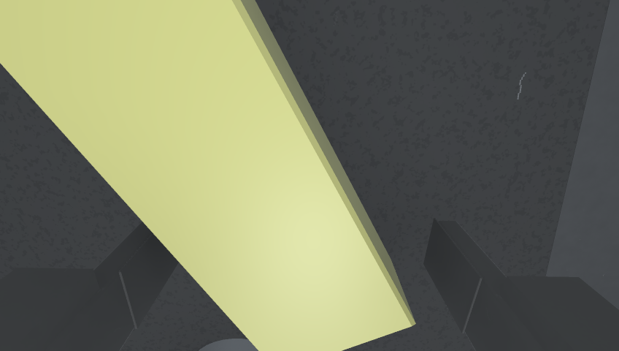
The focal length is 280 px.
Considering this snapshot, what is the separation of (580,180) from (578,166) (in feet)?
0.195

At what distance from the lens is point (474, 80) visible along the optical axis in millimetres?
96

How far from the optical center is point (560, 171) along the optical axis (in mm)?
109

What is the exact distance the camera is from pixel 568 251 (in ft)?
3.704

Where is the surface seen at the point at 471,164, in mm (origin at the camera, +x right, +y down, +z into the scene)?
(62, -4, 108)

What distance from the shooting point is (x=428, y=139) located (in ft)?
0.343

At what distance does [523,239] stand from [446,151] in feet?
0.185

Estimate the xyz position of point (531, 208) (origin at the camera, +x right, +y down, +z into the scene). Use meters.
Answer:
(0.090, 0.014, 0.116)

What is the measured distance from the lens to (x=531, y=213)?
4.60 inches

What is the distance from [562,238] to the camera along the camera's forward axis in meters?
1.104

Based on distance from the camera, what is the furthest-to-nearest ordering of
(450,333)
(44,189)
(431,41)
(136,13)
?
1. (450,333)
2. (44,189)
3. (431,41)
4. (136,13)

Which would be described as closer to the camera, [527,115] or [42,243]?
[527,115]

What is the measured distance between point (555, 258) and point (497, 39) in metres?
1.452

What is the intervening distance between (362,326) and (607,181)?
4.538 feet

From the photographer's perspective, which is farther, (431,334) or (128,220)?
(431,334)

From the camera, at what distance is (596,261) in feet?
3.764

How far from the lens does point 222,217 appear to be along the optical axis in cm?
7.7
